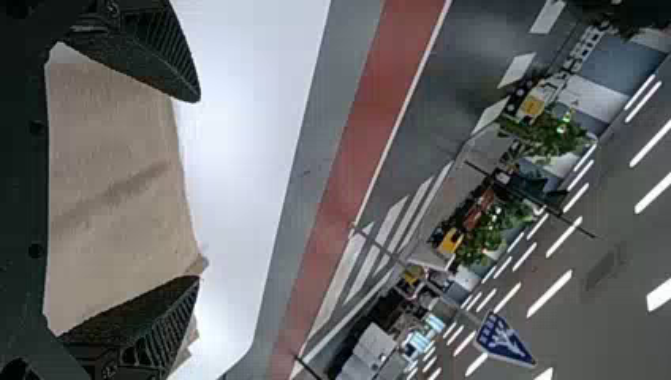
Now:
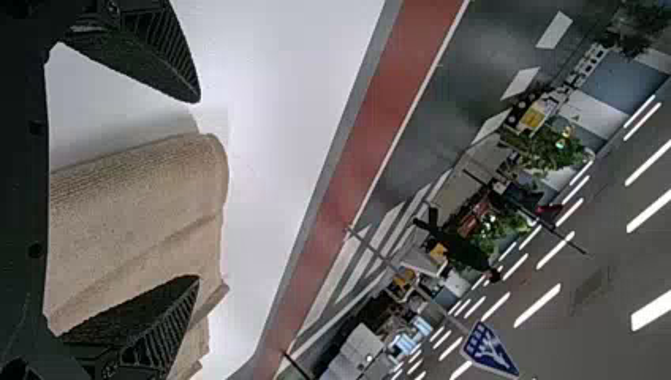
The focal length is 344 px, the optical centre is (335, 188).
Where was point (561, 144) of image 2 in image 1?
[562, 130]
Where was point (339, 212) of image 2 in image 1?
[340, 210]
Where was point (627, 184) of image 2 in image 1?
[632, 165]
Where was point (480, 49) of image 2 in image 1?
[473, 36]
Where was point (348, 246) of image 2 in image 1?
[353, 243]
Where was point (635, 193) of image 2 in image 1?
[641, 174]
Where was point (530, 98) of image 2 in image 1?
[528, 85]
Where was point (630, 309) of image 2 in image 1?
[645, 290]
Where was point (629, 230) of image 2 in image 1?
[637, 211]
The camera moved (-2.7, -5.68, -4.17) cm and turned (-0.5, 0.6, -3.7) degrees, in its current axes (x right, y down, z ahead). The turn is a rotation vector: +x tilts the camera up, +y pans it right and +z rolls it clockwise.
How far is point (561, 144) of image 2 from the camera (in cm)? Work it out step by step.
Same point in image 1: (562, 130)
Lens distortion: small
Without the rotation = (562, 130) rotated by (0.5, -0.6, 3.7) degrees = (560, 142)
Parallax in y = 142 - 144 = -2 px, too small to triangulate
Estimated depth ~ 791.7 cm
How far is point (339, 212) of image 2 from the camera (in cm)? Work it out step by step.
Same point in image 1: (340, 210)
Lens distortion: small
Without the rotation = (340, 210) rotated by (0.5, -0.6, 3.7) degrees = (335, 207)
Parallax in y = 207 - 212 = -5 px, too small to triangulate
Estimated depth ~ 325.4 cm
